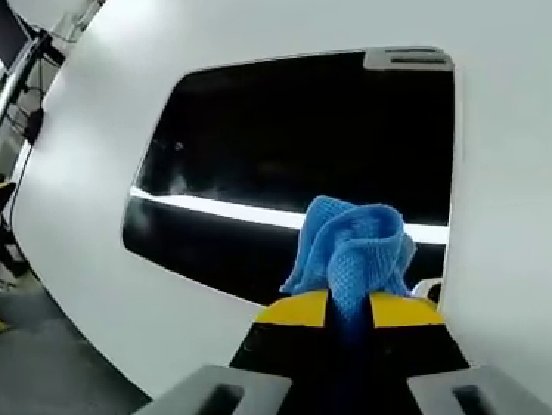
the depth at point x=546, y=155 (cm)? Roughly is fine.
11

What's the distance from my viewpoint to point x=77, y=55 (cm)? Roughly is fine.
57

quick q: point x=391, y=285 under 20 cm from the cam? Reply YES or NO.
YES

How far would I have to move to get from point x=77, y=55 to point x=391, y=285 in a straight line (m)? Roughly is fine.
0.80

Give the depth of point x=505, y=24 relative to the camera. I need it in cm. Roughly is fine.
13

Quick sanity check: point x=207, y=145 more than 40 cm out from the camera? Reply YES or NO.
NO

